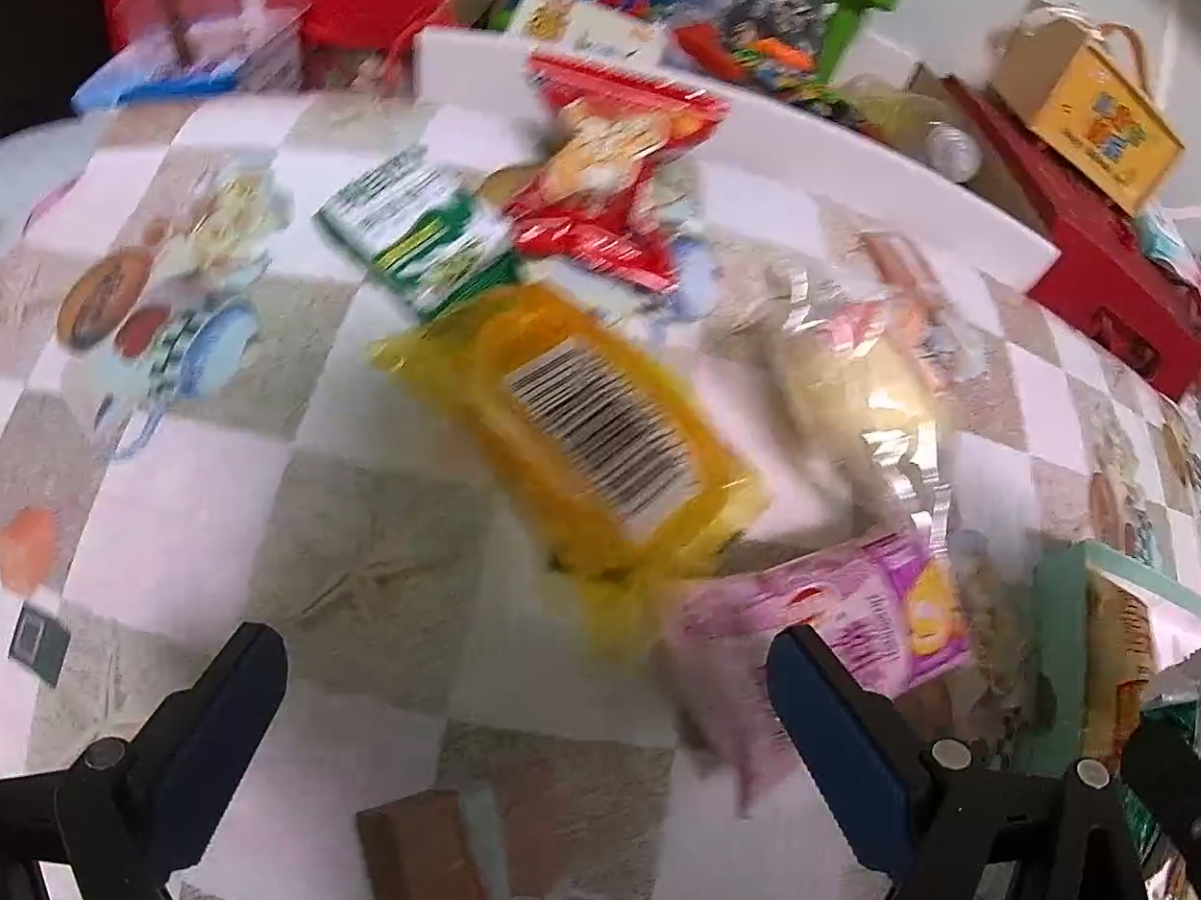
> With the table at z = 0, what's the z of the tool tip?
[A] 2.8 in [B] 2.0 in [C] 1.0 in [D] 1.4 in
C
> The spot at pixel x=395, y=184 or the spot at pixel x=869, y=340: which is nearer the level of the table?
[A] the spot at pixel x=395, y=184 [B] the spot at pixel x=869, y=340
A
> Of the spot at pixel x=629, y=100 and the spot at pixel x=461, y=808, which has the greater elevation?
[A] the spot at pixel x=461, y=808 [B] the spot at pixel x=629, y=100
B
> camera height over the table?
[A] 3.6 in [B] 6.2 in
B
